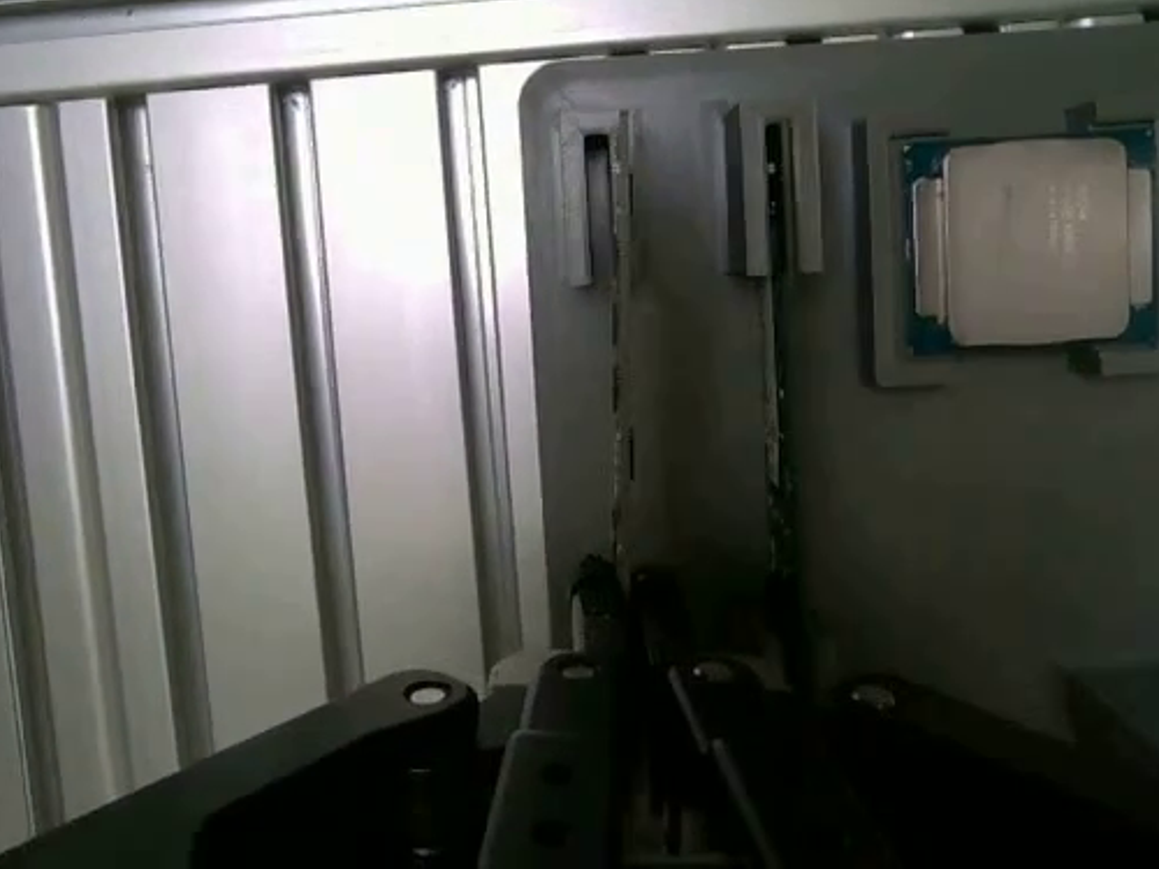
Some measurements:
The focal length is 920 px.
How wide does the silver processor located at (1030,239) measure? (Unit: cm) Best guess: 4.9 cm.
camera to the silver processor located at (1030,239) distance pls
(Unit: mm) I'd estimate 184 mm.
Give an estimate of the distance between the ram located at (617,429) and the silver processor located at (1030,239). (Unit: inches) 3.6 in or so.
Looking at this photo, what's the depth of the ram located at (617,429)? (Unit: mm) Around 191 mm.
